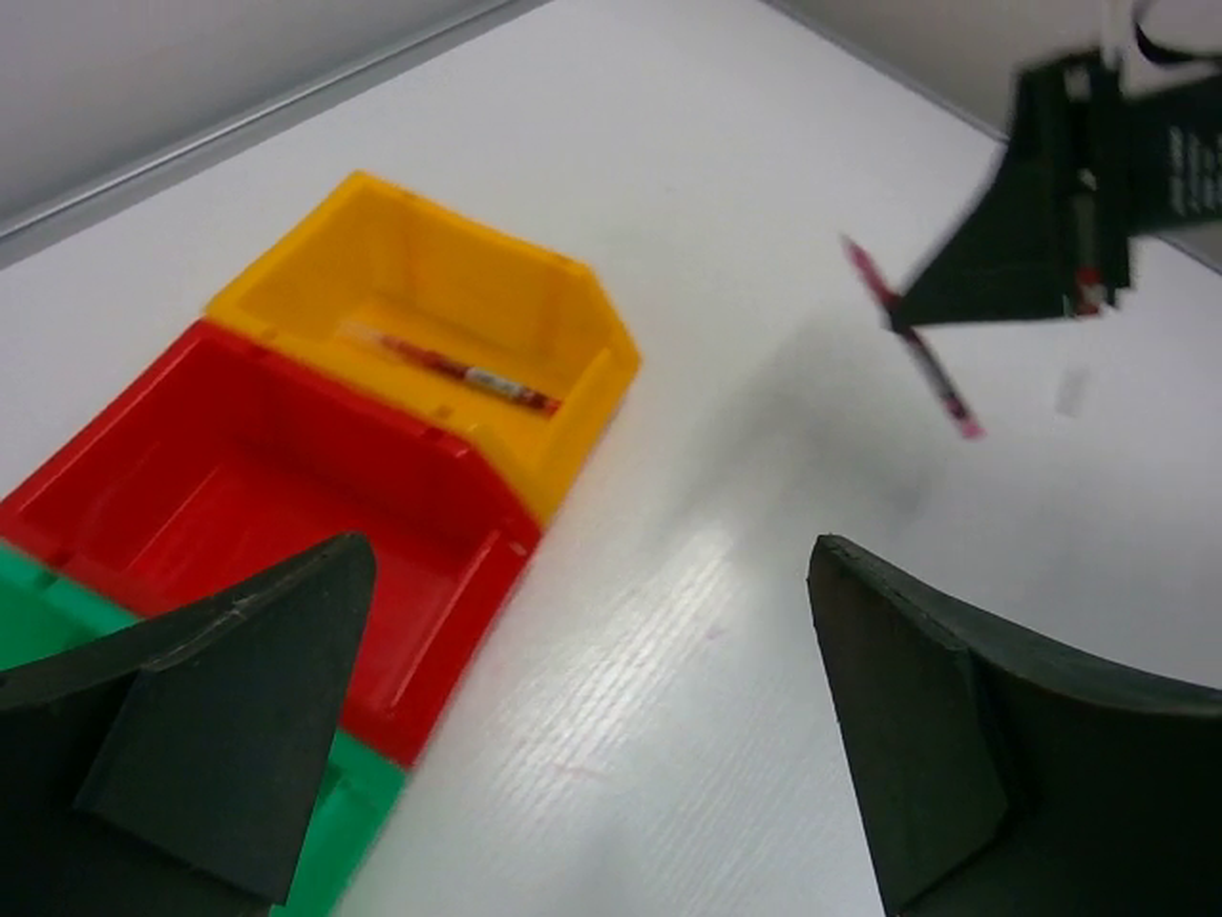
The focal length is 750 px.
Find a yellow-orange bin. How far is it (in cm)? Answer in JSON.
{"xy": [379, 266], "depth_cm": 42.8}
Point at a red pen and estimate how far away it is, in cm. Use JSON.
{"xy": [923, 348], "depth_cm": 37.4}
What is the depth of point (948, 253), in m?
0.332
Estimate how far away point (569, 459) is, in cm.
37.1
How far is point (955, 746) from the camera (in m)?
0.087
